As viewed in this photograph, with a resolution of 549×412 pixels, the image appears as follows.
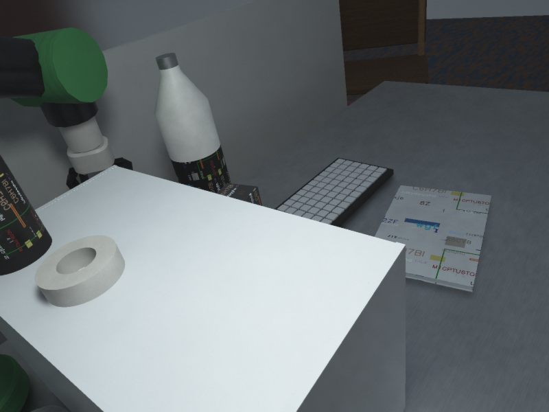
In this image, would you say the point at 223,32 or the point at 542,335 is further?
the point at 223,32

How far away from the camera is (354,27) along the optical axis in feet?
6.323

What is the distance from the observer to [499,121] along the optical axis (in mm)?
901

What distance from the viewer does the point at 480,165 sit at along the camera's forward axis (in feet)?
2.526

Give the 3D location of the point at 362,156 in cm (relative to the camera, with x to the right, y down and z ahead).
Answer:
(19.3, -10.7, 88.0)

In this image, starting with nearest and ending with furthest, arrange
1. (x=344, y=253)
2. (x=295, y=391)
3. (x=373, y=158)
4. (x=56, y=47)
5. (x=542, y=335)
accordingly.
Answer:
(x=295, y=391) → (x=344, y=253) → (x=542, y=335) → (x=56, y=47) → (x=373, y=158)

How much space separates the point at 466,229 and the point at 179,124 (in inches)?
18.37

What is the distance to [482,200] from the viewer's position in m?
0.667

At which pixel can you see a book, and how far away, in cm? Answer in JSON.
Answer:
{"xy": [438, 233], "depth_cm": 61.8}

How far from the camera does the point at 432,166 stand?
2.617 ft

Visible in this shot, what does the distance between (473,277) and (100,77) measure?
1.921ft

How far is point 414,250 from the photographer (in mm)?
597

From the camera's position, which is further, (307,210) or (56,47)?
(307,210)

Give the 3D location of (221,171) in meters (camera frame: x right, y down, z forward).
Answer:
(-0.090, -0.059, 0.684)

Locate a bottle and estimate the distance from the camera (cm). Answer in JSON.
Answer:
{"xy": [189, 129], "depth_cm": 62.0}

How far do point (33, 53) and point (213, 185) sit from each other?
0.307 m

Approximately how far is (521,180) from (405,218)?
9.10 inches

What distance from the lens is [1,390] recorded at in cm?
48.9

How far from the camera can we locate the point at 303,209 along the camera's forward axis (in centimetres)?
72.5
